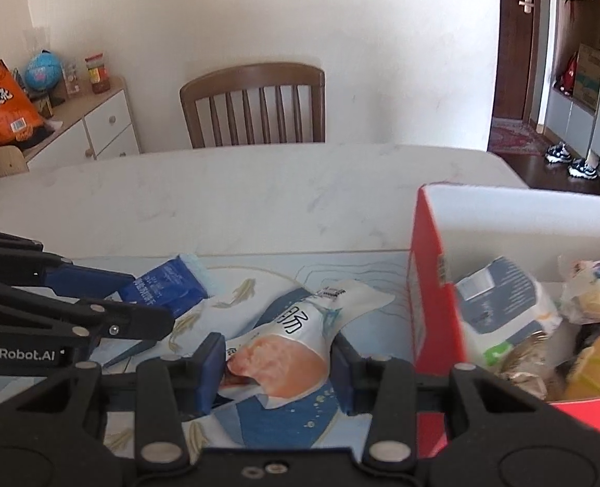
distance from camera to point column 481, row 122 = 1246 mm
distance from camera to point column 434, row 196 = 325 mm
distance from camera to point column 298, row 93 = 1195 mm
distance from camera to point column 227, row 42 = 1124 mm
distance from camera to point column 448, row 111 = 1236 mm
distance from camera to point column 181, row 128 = 1314 mm
